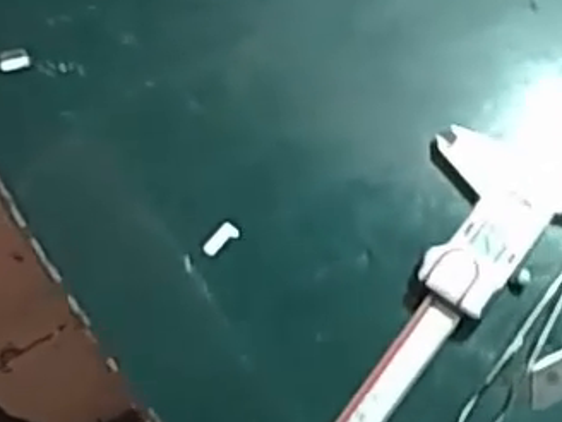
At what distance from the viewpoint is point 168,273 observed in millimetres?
440

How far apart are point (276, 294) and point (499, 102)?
5.17 inches

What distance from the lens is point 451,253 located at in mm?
427

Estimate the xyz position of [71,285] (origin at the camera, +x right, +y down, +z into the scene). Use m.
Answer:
(-0.089, 0.032, 0.442)

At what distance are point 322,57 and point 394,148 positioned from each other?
5.3 cm

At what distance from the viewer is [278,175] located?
1.487ft

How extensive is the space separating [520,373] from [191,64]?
0.644 ft

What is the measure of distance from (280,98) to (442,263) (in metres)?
0.10

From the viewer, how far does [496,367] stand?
1.381 ft

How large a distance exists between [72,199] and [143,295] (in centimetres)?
5.3

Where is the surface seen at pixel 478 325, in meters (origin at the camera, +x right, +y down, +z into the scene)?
(0.082, 0.047, 0.425)

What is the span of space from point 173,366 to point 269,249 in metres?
0.06

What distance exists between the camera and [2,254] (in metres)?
1.38

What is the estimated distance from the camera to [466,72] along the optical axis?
0.47m

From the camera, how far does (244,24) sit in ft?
1.56

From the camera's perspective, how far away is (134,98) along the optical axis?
465mm

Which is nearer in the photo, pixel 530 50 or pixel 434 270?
pixel 434 270

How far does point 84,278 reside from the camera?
1.450 ft

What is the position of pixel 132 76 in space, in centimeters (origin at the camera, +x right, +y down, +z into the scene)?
(-6.5, -5.9, 46.8)
